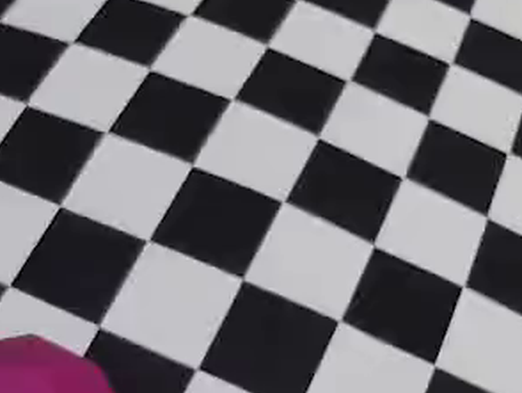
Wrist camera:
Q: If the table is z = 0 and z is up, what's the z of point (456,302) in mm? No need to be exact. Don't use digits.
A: zero millimetres
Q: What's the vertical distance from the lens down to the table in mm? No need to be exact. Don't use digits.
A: one hundred sixty-five millimetres
